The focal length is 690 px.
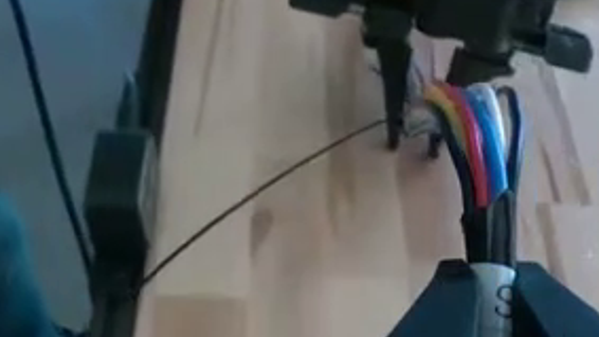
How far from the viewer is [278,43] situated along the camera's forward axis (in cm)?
48.4

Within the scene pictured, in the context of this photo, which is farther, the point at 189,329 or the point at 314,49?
the point at 314,49

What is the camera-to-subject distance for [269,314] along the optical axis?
36.5 cm

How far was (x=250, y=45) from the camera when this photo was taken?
48.0 centimetres

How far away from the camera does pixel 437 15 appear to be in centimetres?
35.0

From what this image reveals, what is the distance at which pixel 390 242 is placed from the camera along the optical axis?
398 millimetres

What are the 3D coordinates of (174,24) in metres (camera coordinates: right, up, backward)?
(-0.080, 0.096, -0.480)

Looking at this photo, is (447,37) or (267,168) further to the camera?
(267,168)

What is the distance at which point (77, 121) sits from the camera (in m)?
1.392

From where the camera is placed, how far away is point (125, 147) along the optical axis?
356mm

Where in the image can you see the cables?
(481, 153)

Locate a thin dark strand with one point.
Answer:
(255, 193)

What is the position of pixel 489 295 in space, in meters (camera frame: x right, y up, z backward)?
(0.026, -0.017, -0.089)

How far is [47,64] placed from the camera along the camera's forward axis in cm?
146.3

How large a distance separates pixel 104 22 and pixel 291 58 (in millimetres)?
1161

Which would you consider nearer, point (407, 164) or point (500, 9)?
point (500, 9)

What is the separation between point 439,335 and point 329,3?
332 mm

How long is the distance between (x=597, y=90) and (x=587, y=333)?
0.475 meters

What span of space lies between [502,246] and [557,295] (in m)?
0.015
